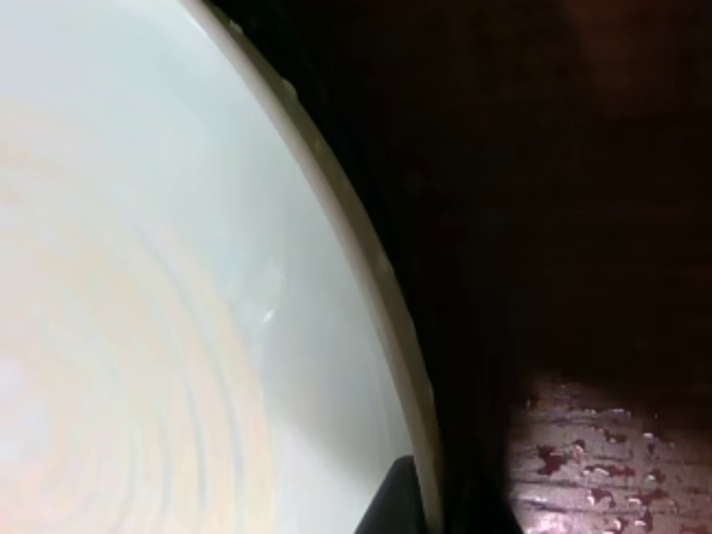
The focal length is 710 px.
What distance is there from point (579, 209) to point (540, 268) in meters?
0.011

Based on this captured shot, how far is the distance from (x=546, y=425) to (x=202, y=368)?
2.28 inches

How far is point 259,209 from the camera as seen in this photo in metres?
0.112

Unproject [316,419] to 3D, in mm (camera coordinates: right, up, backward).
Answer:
(-6, -24, -115)

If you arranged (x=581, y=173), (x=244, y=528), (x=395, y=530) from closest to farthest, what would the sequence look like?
(x=395, y=530) → (x=581, y=173) → (x=244, y=528)

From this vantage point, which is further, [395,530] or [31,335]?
[31,335]

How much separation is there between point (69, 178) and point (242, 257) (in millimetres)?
35

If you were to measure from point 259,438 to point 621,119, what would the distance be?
0.077 meters

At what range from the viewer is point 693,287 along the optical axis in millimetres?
101

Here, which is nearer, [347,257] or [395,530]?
[395,530]

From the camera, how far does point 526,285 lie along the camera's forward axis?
0.111 m

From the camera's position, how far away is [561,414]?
0.112m

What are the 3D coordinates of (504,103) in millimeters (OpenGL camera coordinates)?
(23, 25, -108)

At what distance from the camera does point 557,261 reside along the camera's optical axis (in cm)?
10.9

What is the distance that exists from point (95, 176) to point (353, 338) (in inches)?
2.03

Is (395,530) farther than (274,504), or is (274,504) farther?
(274,504)

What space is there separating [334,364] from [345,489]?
0.82 inches

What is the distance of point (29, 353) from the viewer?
138 mm

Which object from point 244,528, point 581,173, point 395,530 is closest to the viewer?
point 395,530

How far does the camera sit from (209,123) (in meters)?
0.113

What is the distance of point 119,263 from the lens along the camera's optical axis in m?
0.125

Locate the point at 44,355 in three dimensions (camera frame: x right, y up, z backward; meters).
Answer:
(-0.056, -0.016, -0.136)

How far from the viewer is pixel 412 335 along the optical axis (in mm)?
113
